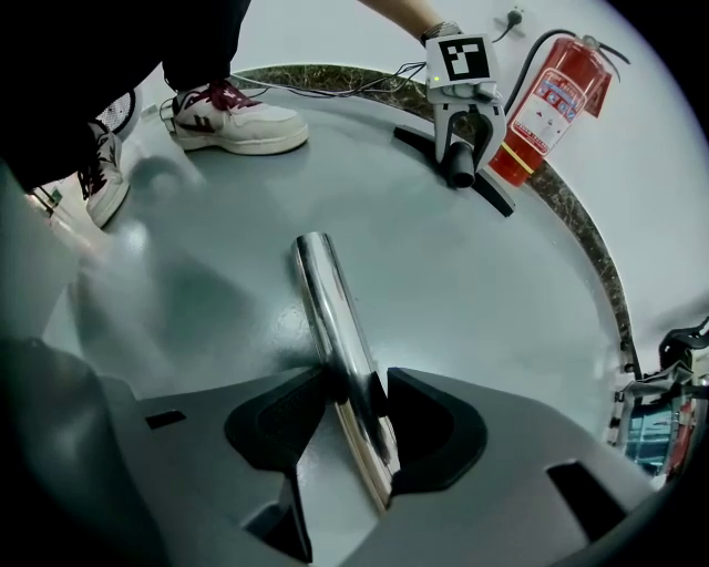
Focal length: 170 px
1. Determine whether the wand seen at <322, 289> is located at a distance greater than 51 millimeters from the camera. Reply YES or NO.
YES.
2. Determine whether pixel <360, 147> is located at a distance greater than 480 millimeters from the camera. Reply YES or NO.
NO.
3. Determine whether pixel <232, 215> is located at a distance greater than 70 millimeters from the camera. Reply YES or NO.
YES.
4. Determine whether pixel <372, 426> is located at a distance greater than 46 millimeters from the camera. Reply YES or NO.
YES.
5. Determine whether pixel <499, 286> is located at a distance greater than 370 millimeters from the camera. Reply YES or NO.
NO.
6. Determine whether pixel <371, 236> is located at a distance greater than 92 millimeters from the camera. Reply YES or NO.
YES.
